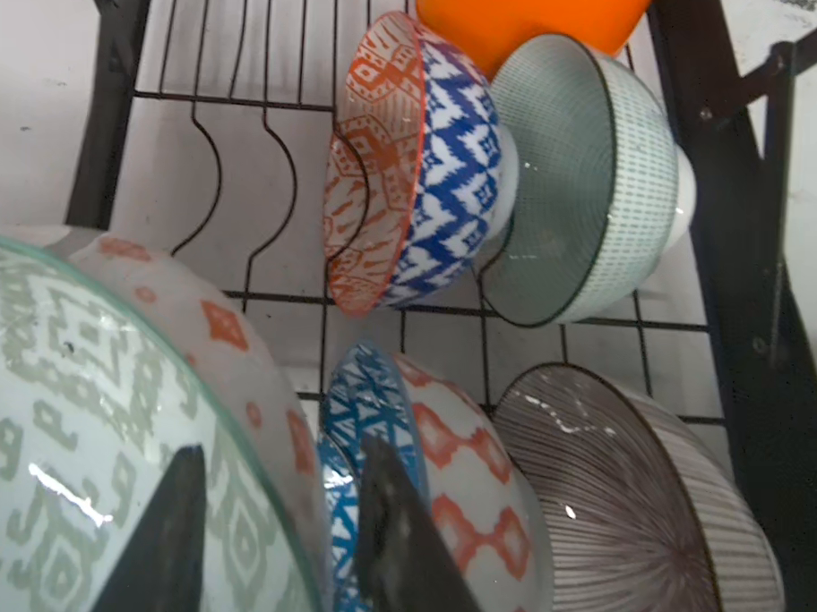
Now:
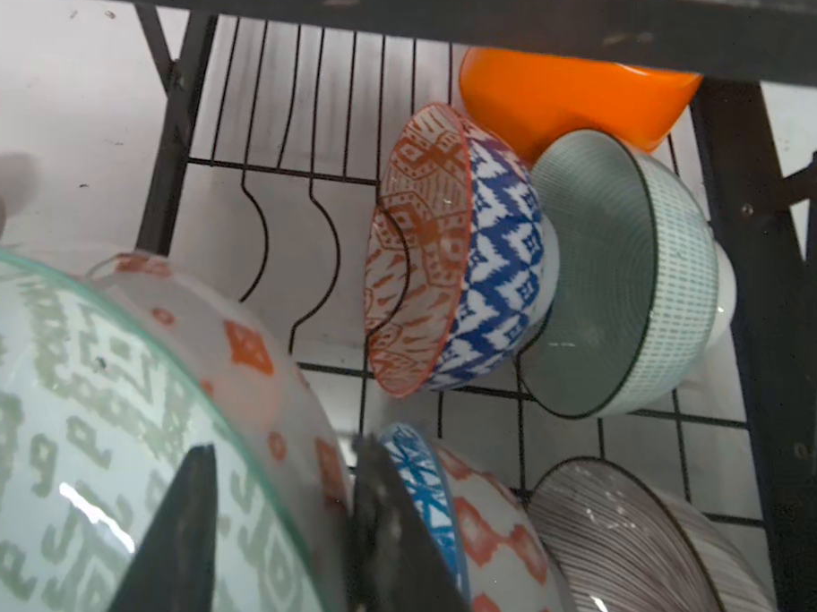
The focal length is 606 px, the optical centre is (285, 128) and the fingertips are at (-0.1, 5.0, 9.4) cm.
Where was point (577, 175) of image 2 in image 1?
[536, 88]
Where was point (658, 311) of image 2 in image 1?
[618, 206]
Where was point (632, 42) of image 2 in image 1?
out of view
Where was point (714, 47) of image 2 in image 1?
out of view
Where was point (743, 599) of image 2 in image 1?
[706, 482]
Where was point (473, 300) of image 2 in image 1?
[429, 204]
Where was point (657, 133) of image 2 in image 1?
[616, 38]
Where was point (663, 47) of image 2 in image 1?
out of view
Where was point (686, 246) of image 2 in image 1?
[645, 139]
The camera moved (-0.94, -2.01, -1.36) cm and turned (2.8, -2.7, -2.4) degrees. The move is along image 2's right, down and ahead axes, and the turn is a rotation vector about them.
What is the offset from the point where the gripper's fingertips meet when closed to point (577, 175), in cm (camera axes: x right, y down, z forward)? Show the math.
In image 1: (536, 88)
Lens distortion: small, but non-square pixels can throw off triangulation
Depth by eye ~ 26.8 cm
Right of the camera = (x - centre x) * depth / focal length = (577 - 285) * 26.8 / 606 = 12.9 cm
Down from the camera = (y - centre y) * depth / focal length = (175 - 128) * 26.8 / 606 = 2.1 cm
From the fingertips = (right, down, depth) - fingertips = (12.9, 2.1, 26.8) - (-0.1, 5.0, 9.4) = (13.0, -2.9, 17.4) cm
Between the fingers? no
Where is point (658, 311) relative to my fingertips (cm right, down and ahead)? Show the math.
In image 1: (618, 206)
Lens distortion: small, but non-square pixels can throw off triangulation
Depth by eye ~ 20.6 cm
Right of the camera ~ 12.7 cm
Down from the camera ~ 5.9 cm
From the fingertips = (right, down, depth) - fingertips = (12.7, 5.9, 20.6) - (-0.1, 5.0, 9.4) = (12.8, 0.9, 11.2) cm
Between the fingers? no
